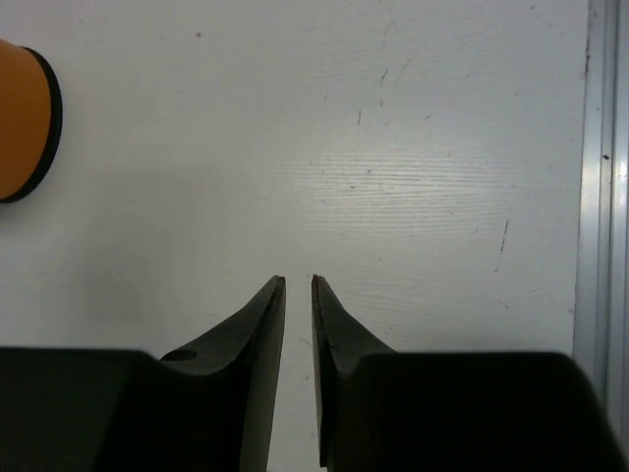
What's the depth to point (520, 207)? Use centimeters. around 32 centimeters
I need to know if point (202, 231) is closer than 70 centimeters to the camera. yes
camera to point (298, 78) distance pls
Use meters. around 0.40 meters
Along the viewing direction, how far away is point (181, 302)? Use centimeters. around 45 centimeters
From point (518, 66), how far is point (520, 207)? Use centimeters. around 12 centimeters
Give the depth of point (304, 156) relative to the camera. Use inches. around 16 inches
